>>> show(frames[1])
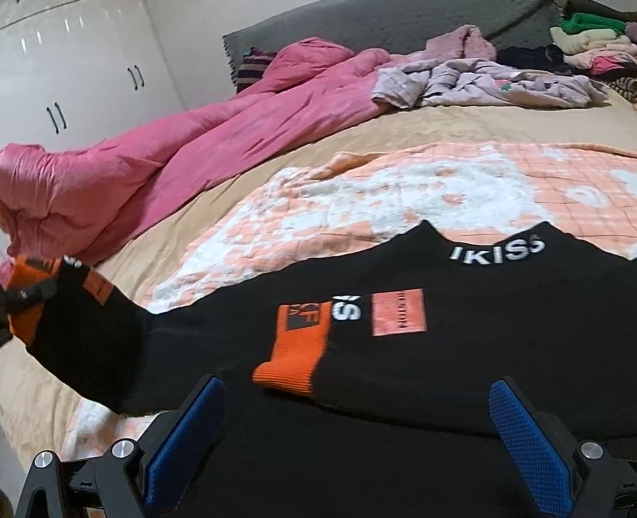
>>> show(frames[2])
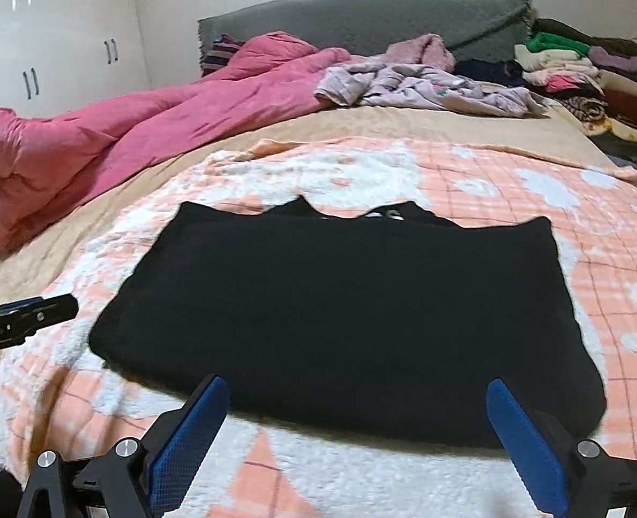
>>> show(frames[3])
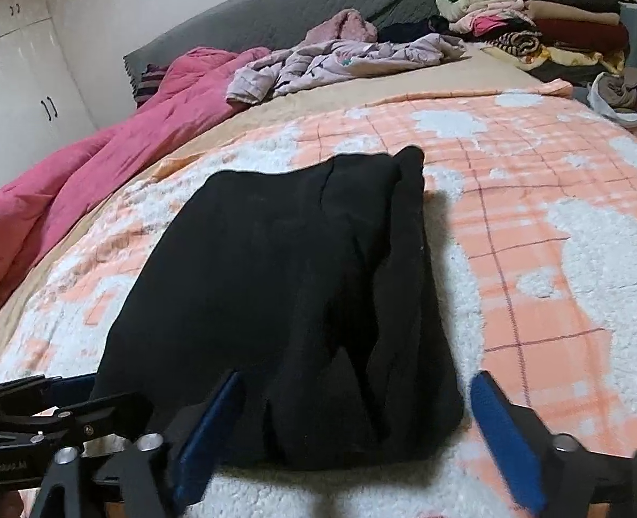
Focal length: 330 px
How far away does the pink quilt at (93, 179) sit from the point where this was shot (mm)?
Somewhere near 806 millimeters.

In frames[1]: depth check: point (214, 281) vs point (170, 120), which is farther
Point (170, 120) is the more distant one.

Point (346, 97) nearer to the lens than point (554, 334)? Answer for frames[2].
nope

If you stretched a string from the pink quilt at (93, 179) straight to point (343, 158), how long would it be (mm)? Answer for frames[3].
They're about 925 millimeters apart.

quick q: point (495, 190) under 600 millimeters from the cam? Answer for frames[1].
yep

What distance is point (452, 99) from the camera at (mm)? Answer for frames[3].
It's 481 millimeters away.

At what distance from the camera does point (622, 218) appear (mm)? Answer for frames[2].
It's about 322 millimeters away.

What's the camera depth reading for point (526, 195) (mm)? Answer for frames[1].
350 millimeters from the camera.

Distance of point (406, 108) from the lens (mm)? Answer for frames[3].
Point (406, 108) sits about 484 millimeters away.

